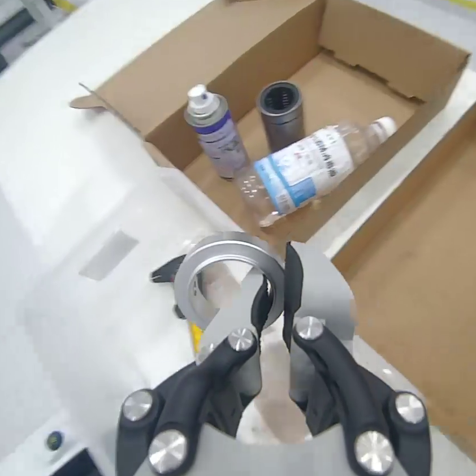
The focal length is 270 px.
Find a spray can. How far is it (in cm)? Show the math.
Position in the image: (208, 116)
Edge pixels: (198, 140), (233, 121)
Span in pixels = √((233 − 198)² + (140 − 121)²) = 40 px
Actual span ≈ 4.1 cm
Depth = focal length × actual span / span in pixels = 270 × 4.1 / 40 = 27.7 cm
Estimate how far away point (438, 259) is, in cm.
28.3
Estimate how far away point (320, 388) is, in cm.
8.3
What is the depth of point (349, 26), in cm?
34.2
